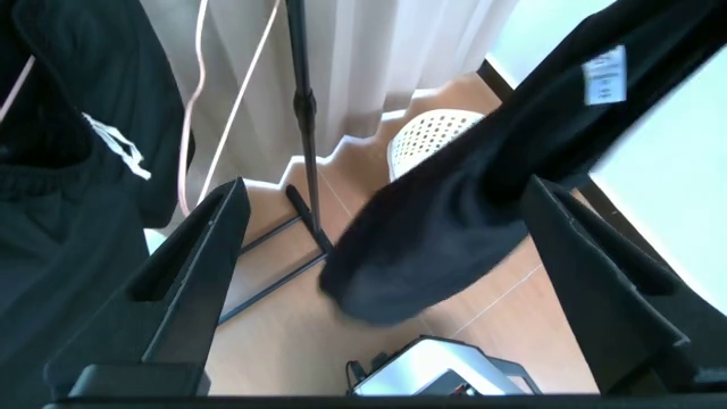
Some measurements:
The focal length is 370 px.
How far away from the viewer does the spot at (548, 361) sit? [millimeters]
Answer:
1263 millimeters
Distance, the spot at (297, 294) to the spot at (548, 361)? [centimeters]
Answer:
89.3 centimeters
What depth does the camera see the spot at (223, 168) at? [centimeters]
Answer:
115.6 centimeters
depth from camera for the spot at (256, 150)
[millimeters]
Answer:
1158 millimeters
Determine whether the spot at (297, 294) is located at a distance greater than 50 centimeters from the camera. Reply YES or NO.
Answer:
YES
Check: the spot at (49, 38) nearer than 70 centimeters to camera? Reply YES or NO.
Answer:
YES
